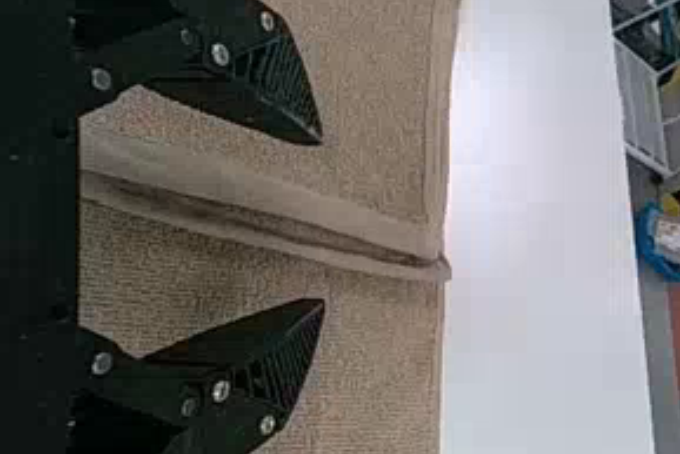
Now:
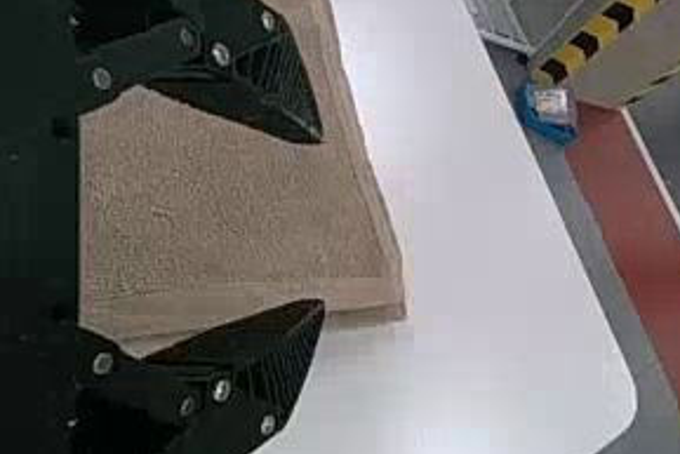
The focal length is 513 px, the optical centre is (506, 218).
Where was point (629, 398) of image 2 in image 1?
out of view
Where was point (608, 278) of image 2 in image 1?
[672, 449]
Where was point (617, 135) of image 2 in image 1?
out of view
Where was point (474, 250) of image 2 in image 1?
out of view
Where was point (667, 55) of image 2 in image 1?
out of view
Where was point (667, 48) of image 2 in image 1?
out of view
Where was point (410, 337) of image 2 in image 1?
out of view
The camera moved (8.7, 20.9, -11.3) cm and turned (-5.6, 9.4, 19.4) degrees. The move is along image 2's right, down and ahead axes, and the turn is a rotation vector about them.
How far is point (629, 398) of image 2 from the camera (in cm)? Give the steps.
In image 1: out of view, so can't triangulate
Depth ≈ 43.6 cm
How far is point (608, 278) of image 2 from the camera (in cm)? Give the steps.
In image 1: (672, 449)
Lens distortion: small
With the camera's turn undone = (672, 449) rotated by (5.6, -9.4, -19.4) degrees = (634, 334)
Shift in y = 334 − 278 = 56 px
Pixels from centre = 334 − 218 = 116 px
Depth = (focal length × move down − pixels from centre × move ahead) / shift = (513 × 20.9 − 116 × (-11.3)) / 56 = (10721.7 − (-1310.8)) / 56 = 12032.5 / 56 = 214.9 cm
